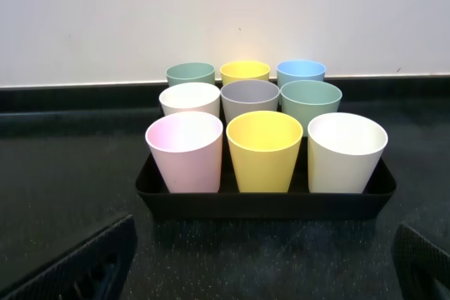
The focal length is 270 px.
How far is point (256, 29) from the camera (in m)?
0.435
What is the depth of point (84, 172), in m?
0.355
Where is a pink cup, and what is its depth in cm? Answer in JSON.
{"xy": [185, 152], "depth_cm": 23.8}
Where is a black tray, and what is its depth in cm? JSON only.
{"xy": [264, 204], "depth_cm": 27.5}
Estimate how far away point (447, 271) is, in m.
0.070
